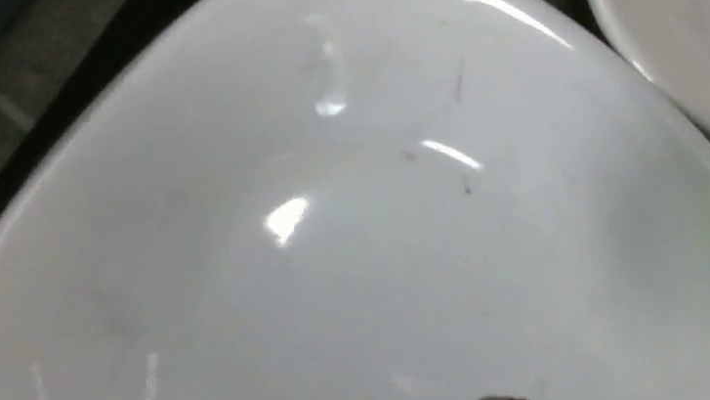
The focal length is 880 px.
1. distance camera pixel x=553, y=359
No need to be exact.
around 16 cm
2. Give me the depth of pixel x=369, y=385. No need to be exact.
around 17 cm
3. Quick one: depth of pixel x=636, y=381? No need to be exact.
around 16 cm
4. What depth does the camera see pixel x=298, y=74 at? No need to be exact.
around 16 cm
